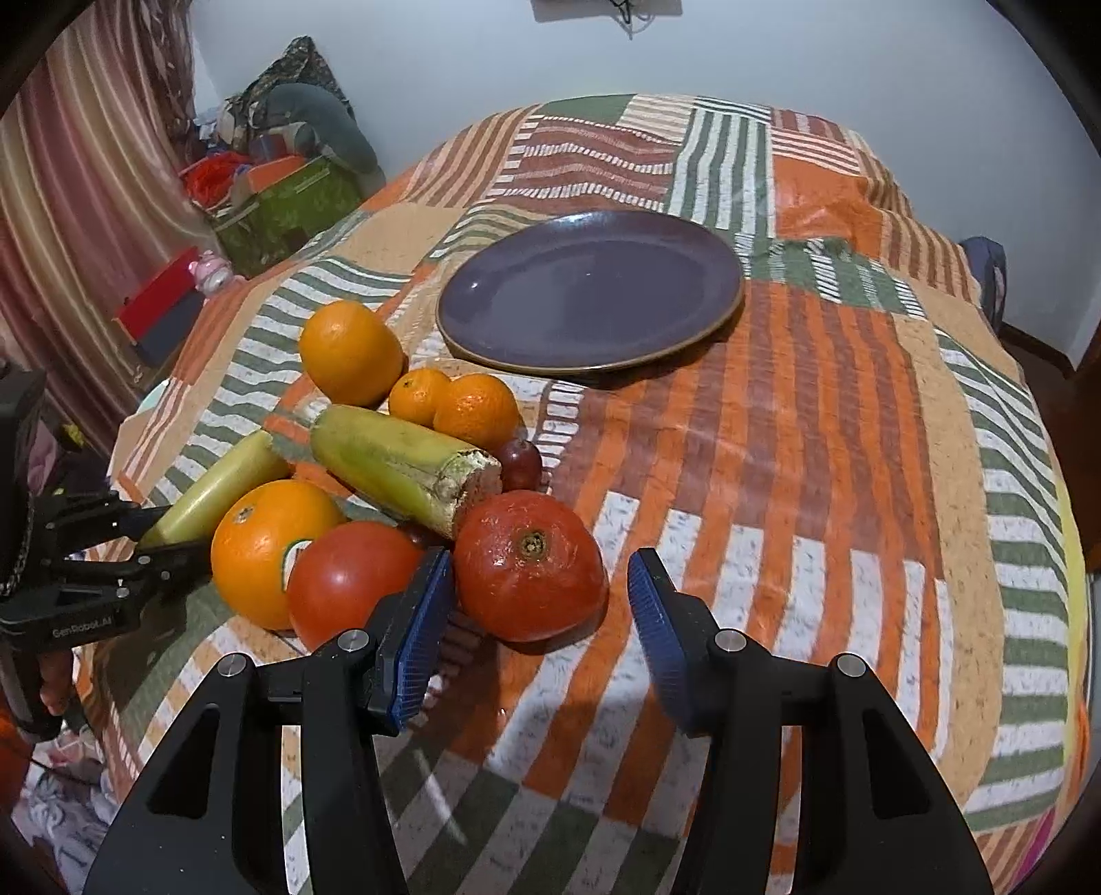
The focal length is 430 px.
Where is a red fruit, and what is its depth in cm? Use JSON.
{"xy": [529, 566], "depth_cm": 10.5}
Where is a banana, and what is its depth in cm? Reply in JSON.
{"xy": [250, 464], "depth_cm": 18.7}
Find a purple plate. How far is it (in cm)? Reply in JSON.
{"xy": [594, 290], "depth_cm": 24.7}
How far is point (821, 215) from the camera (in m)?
0.271
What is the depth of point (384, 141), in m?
1.178
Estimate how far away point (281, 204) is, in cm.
104.4
